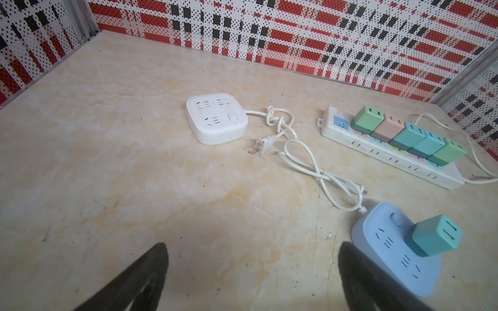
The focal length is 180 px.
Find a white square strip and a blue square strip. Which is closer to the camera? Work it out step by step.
White square strip: at (215, 121), depth ~ 30.0 cm
Blue square strip: at (390, 256), depth ~ 22.6 cm
Comparison: 22.6 < 30.0
Answer: blue square strip
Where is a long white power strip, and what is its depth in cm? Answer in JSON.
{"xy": [377, 153], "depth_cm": 37.2}
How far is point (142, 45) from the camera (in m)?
0.45
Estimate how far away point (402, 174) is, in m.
0.38
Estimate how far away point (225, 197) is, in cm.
25.5
